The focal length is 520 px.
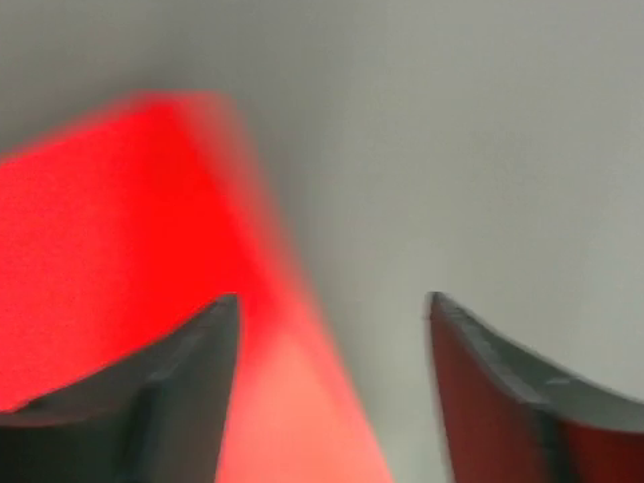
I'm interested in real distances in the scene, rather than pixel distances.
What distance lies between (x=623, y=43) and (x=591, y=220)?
123 mm

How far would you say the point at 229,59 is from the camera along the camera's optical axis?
31.0 cm

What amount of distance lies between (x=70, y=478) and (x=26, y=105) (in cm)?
29.4

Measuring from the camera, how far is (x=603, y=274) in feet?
1.229

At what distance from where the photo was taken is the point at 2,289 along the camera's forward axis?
0.244 m

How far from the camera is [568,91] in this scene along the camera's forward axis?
351 mm

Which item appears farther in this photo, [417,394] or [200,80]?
[417,394]

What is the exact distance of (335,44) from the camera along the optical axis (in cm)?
32.0

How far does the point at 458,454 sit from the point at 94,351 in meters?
0.199

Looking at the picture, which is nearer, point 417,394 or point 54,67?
point 54,67

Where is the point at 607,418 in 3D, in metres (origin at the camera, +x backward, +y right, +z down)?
(-0.062, 0.034, 0.021)

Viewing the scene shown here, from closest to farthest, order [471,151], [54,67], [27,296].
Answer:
[27,296]
[54,67]
[471,151]

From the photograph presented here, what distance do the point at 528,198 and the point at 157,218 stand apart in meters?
0.245

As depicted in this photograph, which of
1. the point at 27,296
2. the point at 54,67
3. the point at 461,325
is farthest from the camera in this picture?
the point at 54,67

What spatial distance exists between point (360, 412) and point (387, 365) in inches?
1.45

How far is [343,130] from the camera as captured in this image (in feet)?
1.075

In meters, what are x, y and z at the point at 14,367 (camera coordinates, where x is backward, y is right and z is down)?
(-0.250, -0.147, 0.060)

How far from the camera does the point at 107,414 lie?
0.220ft

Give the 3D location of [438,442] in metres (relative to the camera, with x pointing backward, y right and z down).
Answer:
(-0.369, 0.083, 0.143)

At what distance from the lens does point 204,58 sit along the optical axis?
12.11 inches

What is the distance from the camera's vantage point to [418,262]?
0.348 metres

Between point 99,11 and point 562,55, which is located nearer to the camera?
point 99,11

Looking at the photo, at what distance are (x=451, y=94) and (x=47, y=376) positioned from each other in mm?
283
